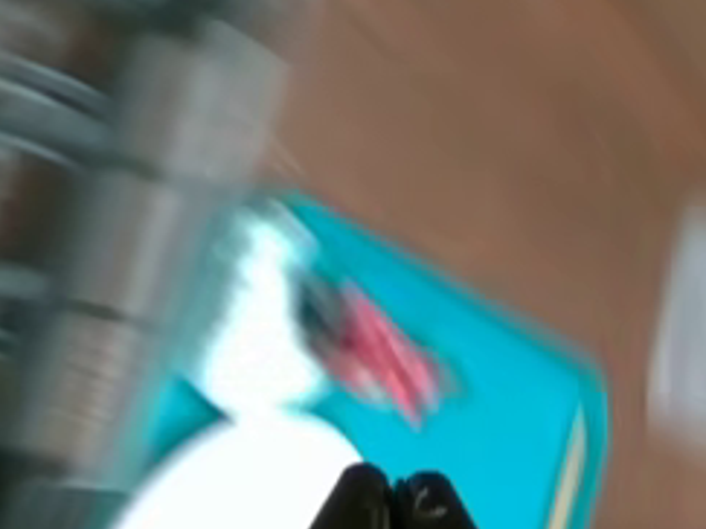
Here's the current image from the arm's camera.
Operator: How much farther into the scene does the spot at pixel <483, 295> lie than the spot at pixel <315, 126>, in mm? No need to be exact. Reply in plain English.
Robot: About 117 mm.
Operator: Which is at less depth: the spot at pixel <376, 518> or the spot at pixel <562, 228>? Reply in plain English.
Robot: The spot at pixel <376, 518> is closer.
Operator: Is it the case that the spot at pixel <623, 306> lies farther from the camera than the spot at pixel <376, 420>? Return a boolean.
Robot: true
